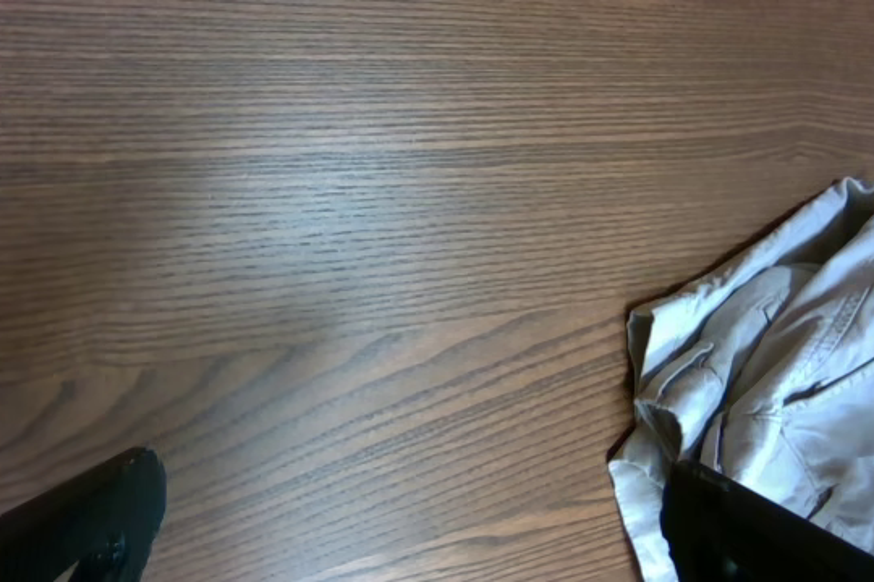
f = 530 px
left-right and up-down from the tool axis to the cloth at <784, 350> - 0.245m right, then 0.115m down
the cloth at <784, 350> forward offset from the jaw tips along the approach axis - 0.226m
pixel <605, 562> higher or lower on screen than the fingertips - lower
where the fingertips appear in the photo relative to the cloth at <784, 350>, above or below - below
